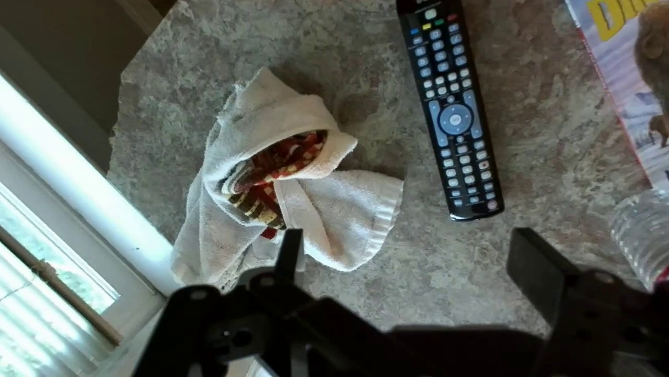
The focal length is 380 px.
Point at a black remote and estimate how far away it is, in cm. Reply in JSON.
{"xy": [430, 17], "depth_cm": 27.9}
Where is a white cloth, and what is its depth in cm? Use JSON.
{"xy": [340, 204], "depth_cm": 37.5}
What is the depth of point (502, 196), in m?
0.33
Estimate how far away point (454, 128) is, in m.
0.31
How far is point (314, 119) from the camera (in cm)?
32.2
